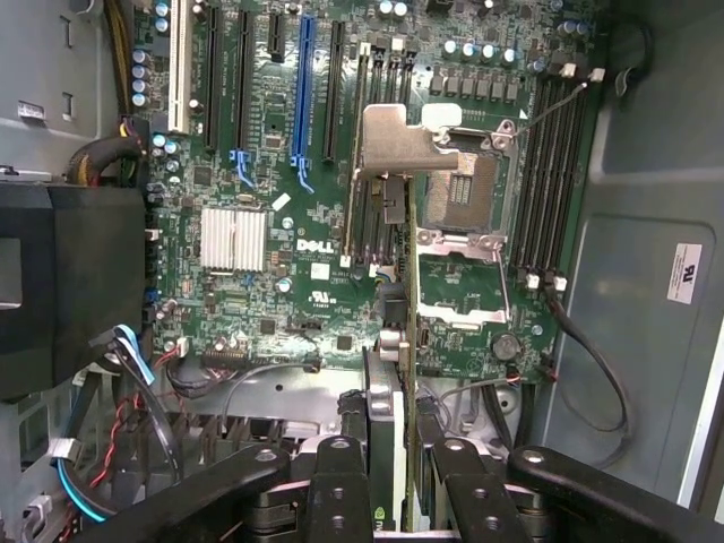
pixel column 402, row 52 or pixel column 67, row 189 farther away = pixel column 402, row 52
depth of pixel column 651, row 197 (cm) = 26
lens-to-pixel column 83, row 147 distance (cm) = 24
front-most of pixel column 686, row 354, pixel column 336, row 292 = pixel column 686, row 354
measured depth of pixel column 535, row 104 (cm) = 31
